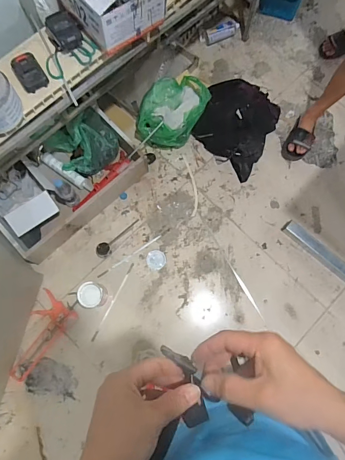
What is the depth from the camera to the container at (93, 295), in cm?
136.7
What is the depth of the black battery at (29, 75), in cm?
104.2
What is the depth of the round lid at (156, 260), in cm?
144.5
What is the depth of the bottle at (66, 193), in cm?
137.3
